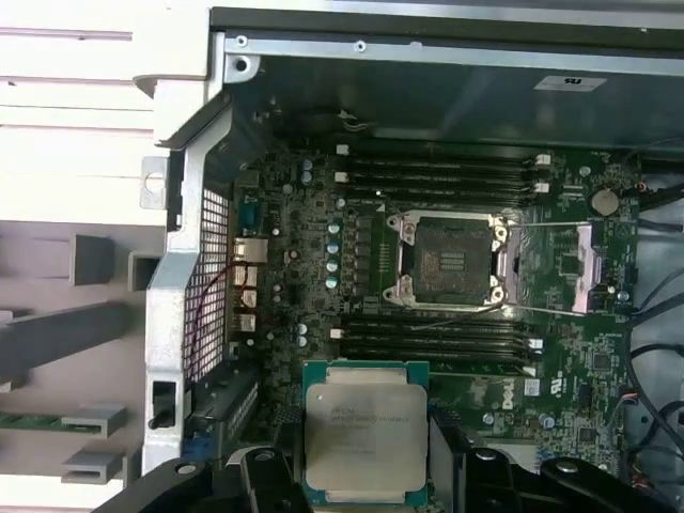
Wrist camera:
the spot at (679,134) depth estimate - 11.1 in
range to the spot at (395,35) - 6.9 in
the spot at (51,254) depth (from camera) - 13.4 in
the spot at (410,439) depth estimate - 5.7 in
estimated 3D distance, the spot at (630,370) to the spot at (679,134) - 6.8 in
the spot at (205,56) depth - 6.9 in
